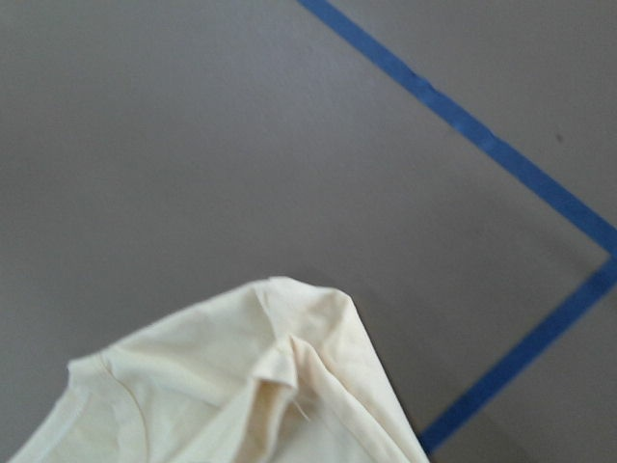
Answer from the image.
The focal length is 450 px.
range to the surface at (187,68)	26 centimeters
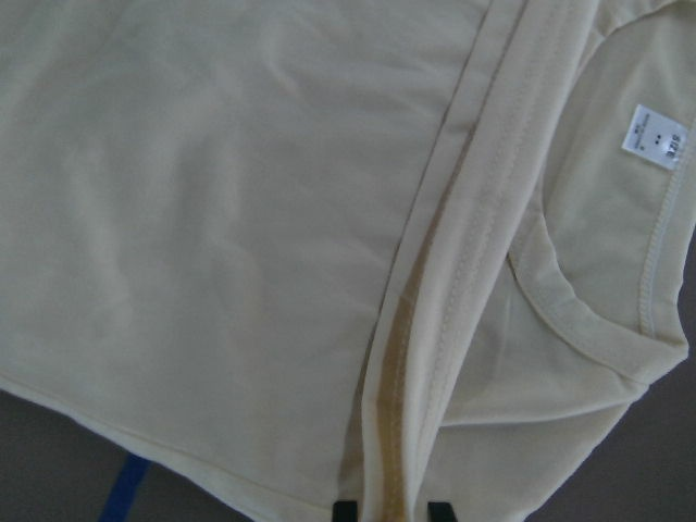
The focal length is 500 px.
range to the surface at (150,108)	21 centimeters
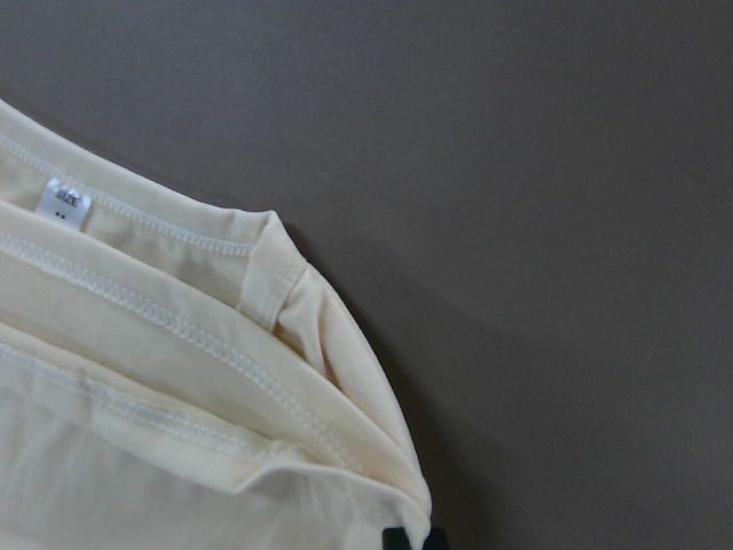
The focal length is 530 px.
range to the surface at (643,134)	17 centimeters
